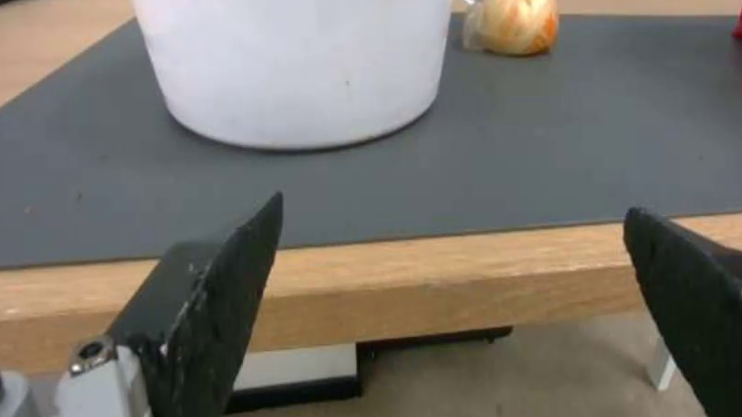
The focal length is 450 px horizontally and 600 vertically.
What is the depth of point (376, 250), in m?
0.21
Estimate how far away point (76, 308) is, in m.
0.18
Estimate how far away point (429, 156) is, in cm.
27.2
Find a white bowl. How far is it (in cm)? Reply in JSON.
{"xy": [291, 15], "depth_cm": 22.3}
